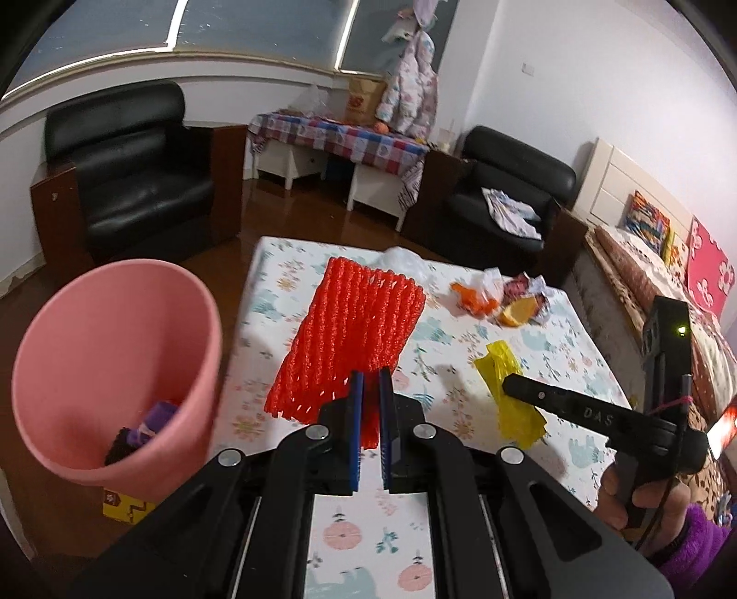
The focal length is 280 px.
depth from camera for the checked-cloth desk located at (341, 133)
146.3cm
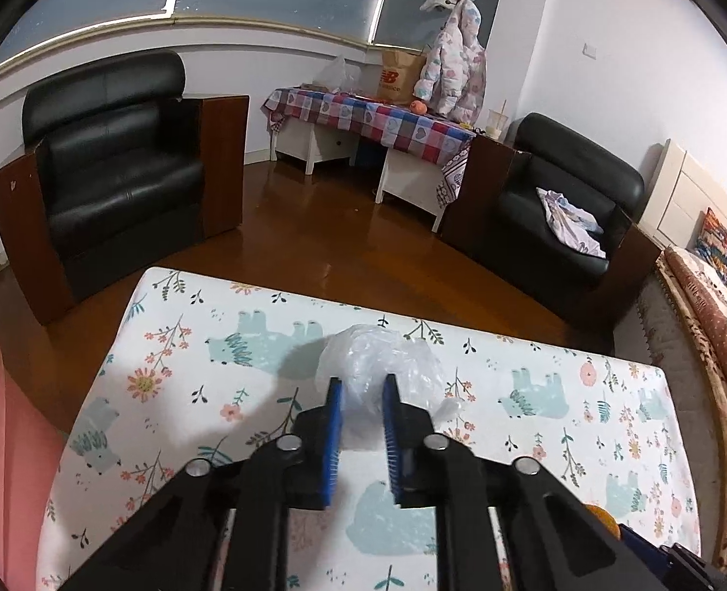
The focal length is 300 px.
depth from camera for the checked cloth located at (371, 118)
131.5cm
